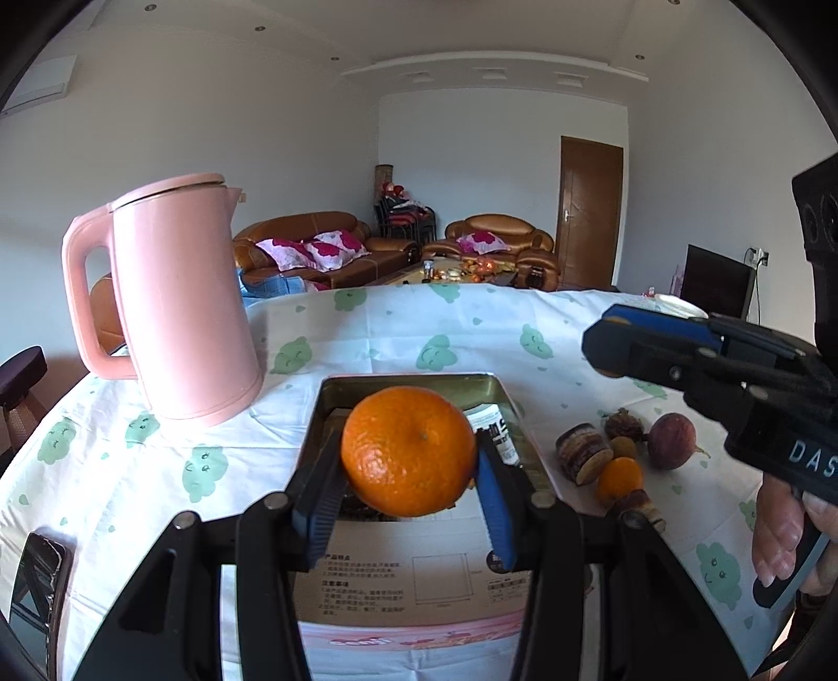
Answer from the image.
For the orange at x=408, y=448, the width is 44 millimetres.
